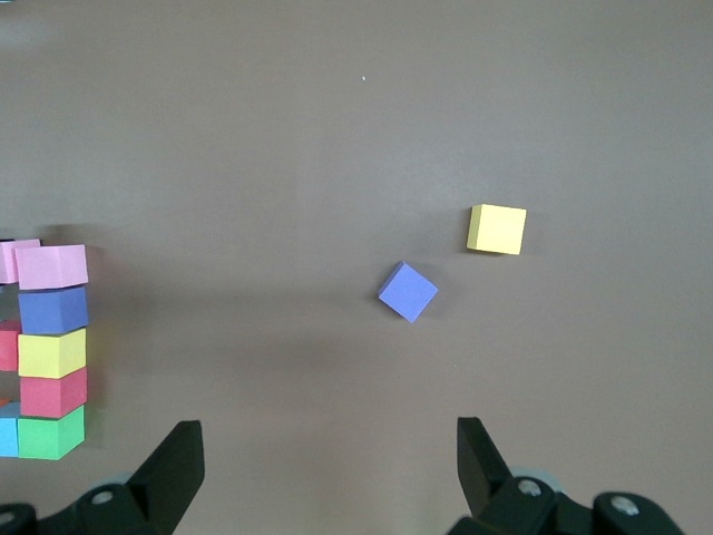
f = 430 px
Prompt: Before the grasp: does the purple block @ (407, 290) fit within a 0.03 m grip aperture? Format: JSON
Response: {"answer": false}

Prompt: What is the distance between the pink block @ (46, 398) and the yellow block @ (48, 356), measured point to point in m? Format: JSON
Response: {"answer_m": 0.065}

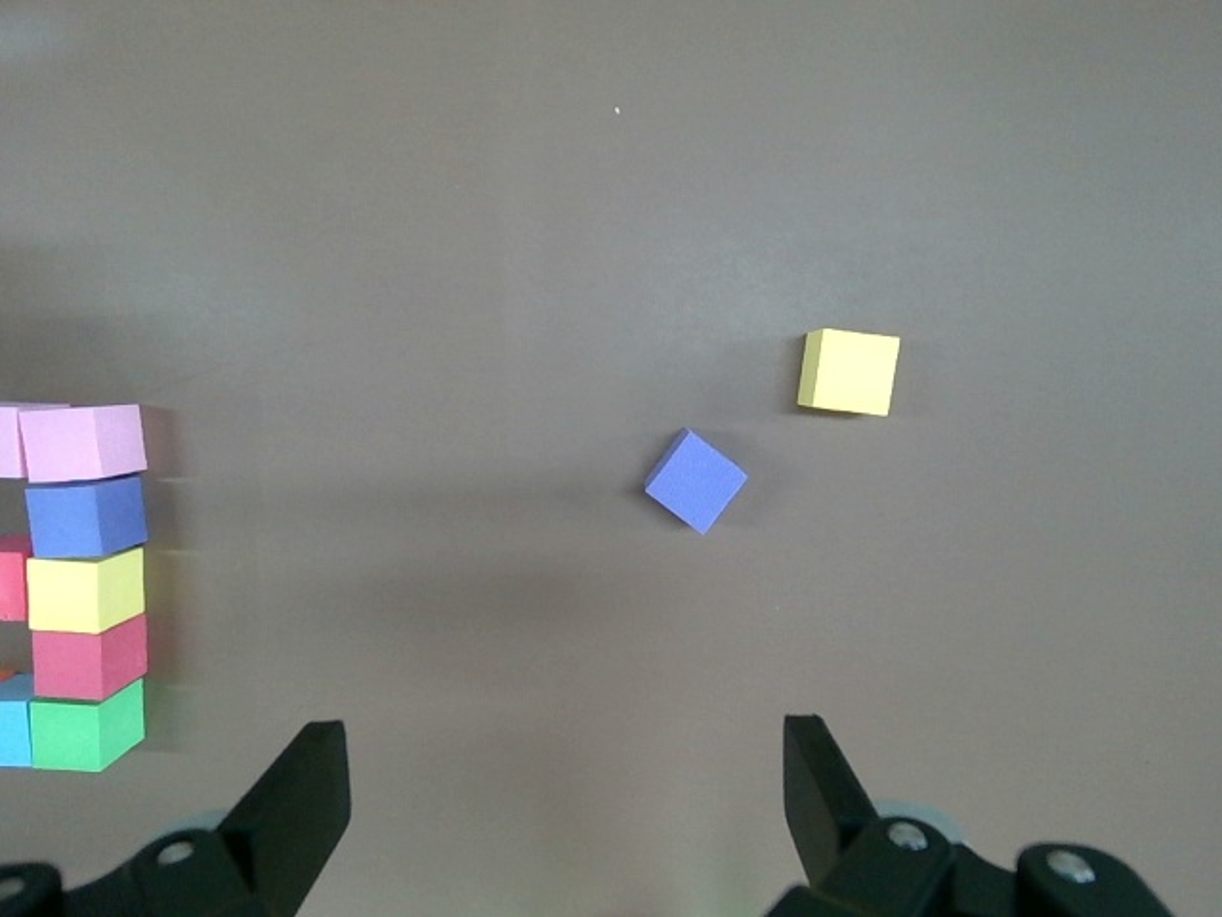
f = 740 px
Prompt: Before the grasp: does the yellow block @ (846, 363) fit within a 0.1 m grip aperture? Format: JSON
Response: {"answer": true}

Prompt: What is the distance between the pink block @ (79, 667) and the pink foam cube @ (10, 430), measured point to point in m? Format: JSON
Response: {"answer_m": 0.207}

